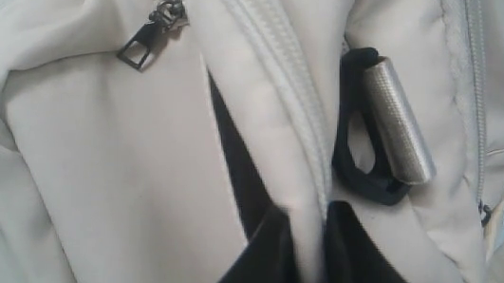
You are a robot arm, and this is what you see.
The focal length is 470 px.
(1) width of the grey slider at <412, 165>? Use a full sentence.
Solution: The grey slider at <412, 165> is roughly 1.1 centimeters across.
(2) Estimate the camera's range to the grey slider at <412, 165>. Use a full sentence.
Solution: From where the picture was taken, the grey slider at <412, 165> is about 14.4 centimeters away.
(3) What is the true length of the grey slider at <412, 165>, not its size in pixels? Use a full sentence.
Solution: End to end, the grey slider at <412, 165> spans about 4.0 centimeters.
